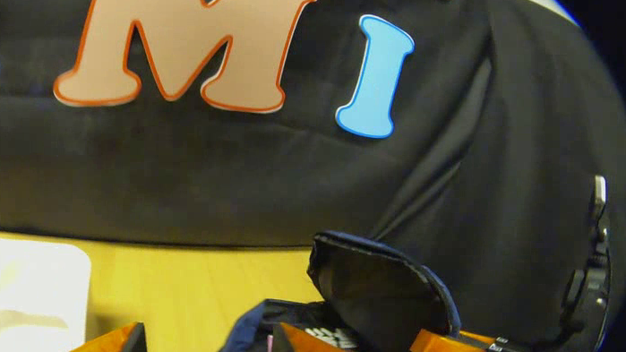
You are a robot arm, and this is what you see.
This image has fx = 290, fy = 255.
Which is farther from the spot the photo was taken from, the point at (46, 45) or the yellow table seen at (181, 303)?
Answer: The yellow table seen at (181, 303)
